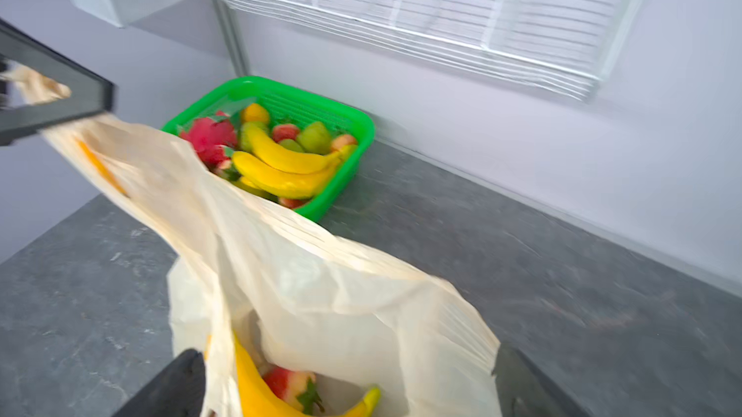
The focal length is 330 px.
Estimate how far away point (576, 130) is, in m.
0.503
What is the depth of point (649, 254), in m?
0.517
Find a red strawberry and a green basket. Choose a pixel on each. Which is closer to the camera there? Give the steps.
Red strawberry: at (293, 388), depth: about 37.5 cm
Green basket: at (293, 105), depth: about 70.4 cm
Compare the depths: 37.5 < 70.4
Answer: red strawberry
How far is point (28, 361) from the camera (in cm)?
47.0
